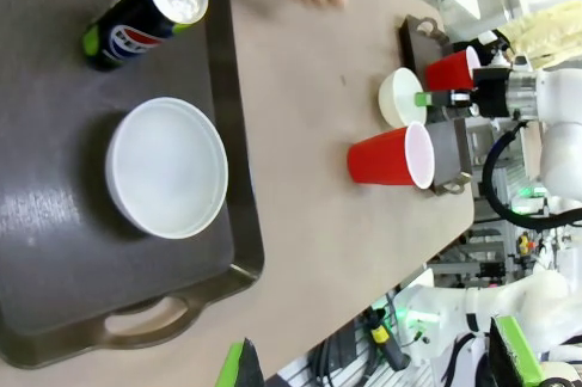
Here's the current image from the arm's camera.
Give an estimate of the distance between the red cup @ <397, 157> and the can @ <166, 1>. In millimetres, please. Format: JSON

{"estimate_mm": 416}

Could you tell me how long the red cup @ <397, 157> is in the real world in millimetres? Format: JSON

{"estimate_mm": 134}

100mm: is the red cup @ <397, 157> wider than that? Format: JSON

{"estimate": false}

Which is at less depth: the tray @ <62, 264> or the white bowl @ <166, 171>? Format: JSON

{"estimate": "tray"}

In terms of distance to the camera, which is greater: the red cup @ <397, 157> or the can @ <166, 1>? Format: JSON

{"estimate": "red cup"}

